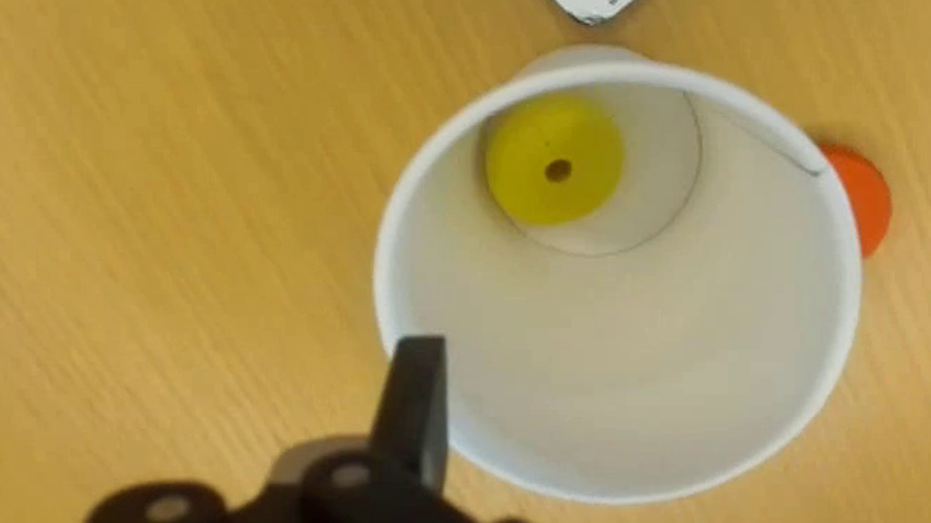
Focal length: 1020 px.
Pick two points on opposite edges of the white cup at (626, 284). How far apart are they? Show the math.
True span: about 8.7 cm
Edge pixels: (495, 88), (750, 469)
Apparent span = sqrt((750 - 495)^2 + (469 - 88)^2) = 458 px
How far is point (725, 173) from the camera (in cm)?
25.9
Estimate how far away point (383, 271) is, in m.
0.186
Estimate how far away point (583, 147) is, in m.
0.270
